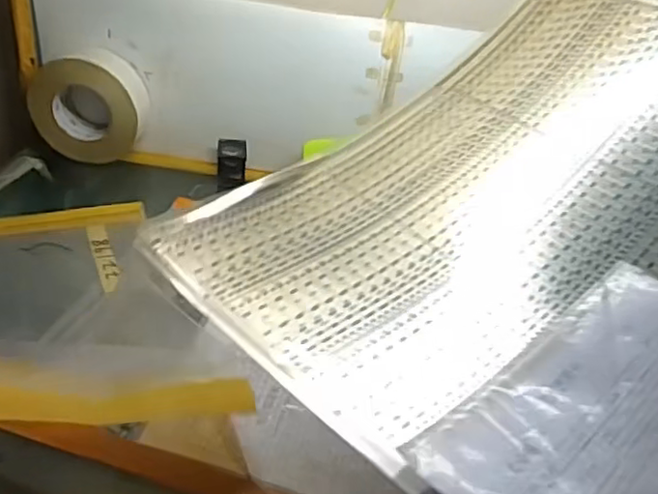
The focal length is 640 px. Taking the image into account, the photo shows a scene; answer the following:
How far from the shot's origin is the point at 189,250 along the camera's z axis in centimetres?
36.5

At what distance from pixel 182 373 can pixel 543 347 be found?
0.282 metres

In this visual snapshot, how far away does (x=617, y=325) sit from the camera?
0.351 metres

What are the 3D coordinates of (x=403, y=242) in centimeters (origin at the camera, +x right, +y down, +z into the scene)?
(4.7, -0.3, 40.2)

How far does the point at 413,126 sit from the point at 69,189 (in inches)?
25.67

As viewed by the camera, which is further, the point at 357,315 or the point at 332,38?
the point at 332,38

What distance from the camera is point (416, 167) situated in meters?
0.453

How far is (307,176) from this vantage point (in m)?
0.443

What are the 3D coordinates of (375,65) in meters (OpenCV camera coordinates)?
(0.060, -0.235, 0.827)

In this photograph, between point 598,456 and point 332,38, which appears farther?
point 332,38

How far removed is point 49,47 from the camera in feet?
2.767

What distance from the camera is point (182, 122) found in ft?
2.915

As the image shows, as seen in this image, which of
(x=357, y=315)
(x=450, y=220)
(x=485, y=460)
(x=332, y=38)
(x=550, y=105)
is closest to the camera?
(x=485, y=460)

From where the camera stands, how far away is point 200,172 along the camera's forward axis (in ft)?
2.962

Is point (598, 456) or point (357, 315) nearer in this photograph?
point (598, 456)

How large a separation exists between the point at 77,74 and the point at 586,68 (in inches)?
24.50

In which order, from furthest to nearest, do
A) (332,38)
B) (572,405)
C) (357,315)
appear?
1. (332,38)
2. (357,315)
3. (572,405)

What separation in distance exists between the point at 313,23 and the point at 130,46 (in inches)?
9.79

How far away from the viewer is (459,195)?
43.5cm

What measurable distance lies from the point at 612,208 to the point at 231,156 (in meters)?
0.561

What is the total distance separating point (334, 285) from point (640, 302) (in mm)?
172

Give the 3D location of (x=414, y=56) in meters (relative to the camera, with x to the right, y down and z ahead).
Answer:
(0.108, -0.243, 0.817)

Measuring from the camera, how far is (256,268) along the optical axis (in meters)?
0.364
